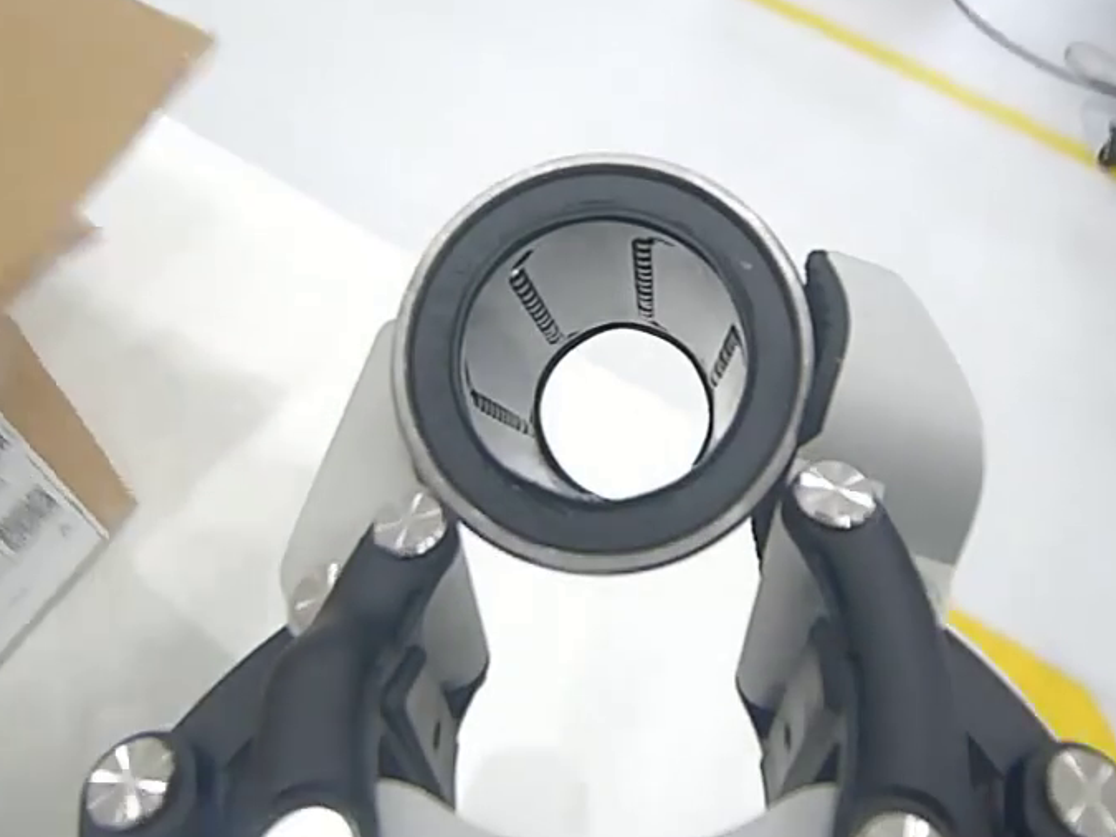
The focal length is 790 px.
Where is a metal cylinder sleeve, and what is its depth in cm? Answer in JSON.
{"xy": [572, 252], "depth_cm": 10.4}
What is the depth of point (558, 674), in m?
0.369
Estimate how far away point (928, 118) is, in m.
1.893
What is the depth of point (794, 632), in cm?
8.8
